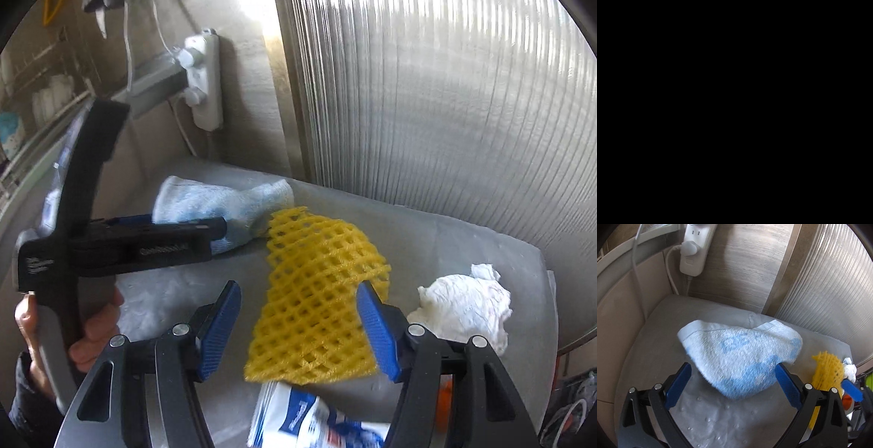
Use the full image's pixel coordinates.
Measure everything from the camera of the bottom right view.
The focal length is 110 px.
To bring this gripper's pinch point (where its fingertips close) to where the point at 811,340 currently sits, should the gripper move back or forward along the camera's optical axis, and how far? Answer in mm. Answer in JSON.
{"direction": "forward", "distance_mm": 31}

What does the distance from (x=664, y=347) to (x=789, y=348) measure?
6.07 inches

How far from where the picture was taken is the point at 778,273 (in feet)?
0.533

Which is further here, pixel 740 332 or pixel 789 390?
pixel 740 332

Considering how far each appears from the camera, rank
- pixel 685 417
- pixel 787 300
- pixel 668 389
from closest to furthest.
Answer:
pixel 668 389, pixel 685 417, pixel 787 300

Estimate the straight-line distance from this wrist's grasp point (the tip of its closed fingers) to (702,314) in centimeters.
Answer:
8.6

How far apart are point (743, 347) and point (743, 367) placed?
0.019m

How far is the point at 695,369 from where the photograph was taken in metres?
0.115

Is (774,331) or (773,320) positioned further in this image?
(773,320)

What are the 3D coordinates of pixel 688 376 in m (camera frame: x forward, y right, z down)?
(0.094, -0.044, 0.039)

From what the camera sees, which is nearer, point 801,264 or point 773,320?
point 801,264

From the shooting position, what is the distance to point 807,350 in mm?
148

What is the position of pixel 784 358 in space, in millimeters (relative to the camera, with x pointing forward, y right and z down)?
(98, 53, 23)

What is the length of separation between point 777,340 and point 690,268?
208 millimetres

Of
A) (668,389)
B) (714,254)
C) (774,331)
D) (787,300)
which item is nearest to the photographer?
(668,389)

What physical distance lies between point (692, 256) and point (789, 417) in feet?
0.986

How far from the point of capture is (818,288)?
155 mm

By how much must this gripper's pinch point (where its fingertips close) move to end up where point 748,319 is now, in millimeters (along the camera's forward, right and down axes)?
(32, 25, -60)

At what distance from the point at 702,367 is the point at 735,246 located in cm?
20.5

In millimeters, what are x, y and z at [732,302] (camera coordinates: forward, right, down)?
(260, -3, -85)

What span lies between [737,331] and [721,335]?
0.018 m

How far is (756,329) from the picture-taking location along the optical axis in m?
0.152

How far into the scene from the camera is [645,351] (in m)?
0.112

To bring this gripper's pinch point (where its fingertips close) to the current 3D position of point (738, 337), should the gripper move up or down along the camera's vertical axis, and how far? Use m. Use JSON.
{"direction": "up", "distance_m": 0.034}

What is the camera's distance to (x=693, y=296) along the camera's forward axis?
26.3cm

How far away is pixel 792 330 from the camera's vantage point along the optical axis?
13.2 cm

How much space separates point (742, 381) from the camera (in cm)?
8.2
